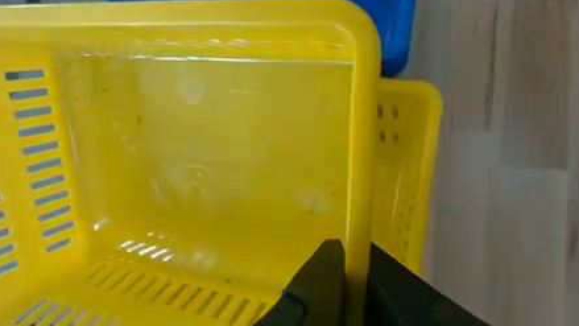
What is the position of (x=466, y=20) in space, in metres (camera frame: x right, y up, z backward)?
(0.120, 0.096, -0.286)

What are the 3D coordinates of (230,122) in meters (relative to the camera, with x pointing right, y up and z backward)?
(-0.022, 0.015, -0.161)

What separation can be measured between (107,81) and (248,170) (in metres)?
0.066

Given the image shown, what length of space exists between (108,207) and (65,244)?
0.074ft

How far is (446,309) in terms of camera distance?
0.217 feet

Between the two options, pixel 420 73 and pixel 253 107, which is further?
pixel 420 73

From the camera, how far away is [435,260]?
0.250 meters

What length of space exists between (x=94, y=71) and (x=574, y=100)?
0.261 meters

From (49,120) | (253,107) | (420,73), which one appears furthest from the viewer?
(420,73)

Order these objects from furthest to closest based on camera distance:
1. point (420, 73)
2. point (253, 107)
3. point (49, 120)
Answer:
point (420, 73) > point (49, 120) > point (253, 107)

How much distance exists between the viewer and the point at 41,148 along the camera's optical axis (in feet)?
0.577

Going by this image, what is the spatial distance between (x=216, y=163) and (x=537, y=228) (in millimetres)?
189

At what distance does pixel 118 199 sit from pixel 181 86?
0.198ft

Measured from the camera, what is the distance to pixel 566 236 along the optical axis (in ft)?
0.758

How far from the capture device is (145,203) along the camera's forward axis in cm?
18.4

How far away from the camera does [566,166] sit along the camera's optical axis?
0.241 m

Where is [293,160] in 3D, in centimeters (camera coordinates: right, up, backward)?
(0.2, 0.1, -15.7)

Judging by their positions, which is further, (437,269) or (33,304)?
(437,269)

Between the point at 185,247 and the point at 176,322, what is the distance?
0.107 feet

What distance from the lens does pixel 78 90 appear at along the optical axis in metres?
0.178

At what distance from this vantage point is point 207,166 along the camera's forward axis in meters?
0.170

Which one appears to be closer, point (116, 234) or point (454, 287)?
point (116, 234)

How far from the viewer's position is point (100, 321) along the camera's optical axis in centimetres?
15.7
